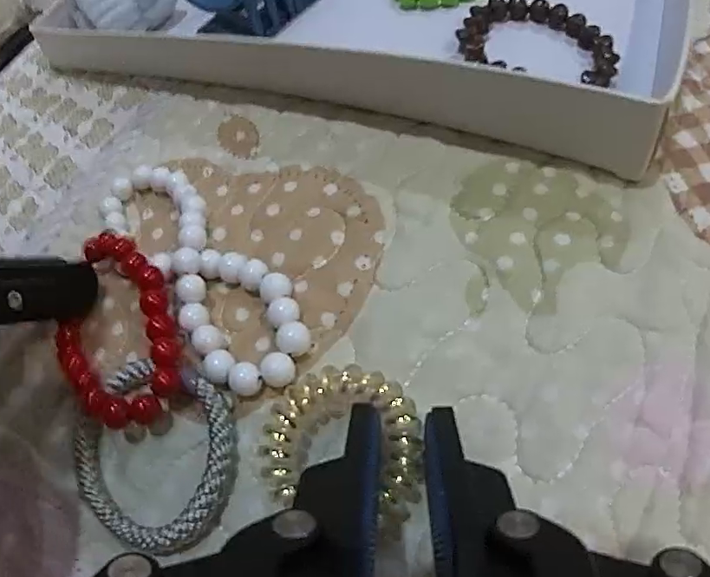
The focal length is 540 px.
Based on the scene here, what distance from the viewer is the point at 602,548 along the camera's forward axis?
107mm

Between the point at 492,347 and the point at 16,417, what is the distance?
0.164 meters

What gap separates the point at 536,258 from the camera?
150 millimetres

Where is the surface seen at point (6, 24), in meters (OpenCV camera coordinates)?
(-0.286, -0.210, 0.322)

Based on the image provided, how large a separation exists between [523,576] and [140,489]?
113mm

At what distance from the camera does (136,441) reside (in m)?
0.146

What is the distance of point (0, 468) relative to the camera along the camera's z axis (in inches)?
5.91

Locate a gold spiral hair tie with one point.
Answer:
(330, 385)

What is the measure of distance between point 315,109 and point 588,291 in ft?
0.405

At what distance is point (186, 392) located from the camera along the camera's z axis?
149mm

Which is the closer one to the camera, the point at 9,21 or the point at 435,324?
the point at 435,324

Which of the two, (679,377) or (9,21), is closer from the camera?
(679,377)

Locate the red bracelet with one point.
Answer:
(153,298)

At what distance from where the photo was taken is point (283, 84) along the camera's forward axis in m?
0.197

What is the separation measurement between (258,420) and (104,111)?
186 mm

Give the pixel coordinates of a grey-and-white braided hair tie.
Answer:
[157, 515]

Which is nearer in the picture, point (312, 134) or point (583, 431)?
point (583, 431)

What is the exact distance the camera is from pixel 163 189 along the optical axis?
19.2cm

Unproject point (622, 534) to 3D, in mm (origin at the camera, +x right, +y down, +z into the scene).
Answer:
(64, 60, 107)

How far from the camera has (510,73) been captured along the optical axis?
0.143 m
